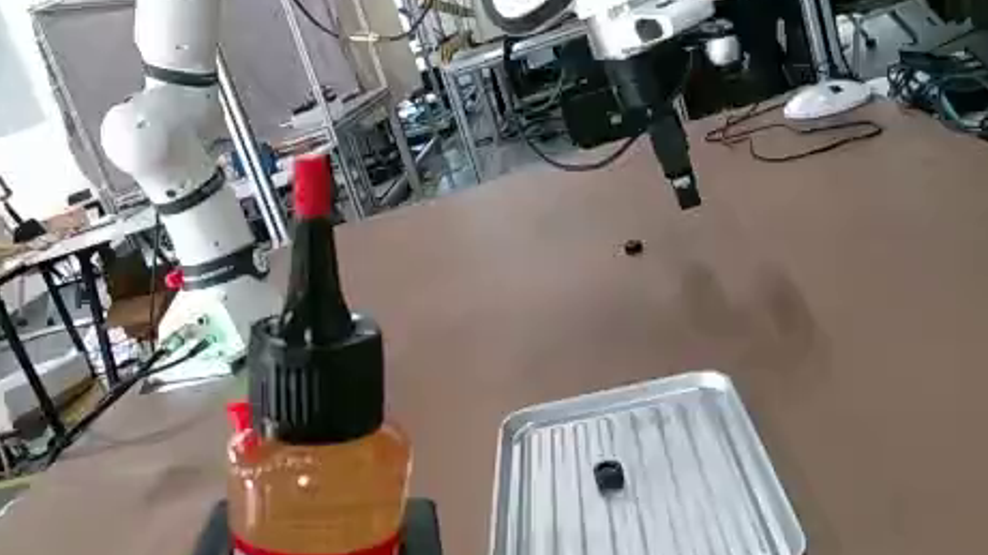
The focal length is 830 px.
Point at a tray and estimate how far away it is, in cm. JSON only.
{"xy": [699, 519], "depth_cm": 54.5}
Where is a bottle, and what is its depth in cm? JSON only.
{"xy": [318, 463], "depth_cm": 12.3}
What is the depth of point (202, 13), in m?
1.059
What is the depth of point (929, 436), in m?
0.557
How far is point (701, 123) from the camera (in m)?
1.579
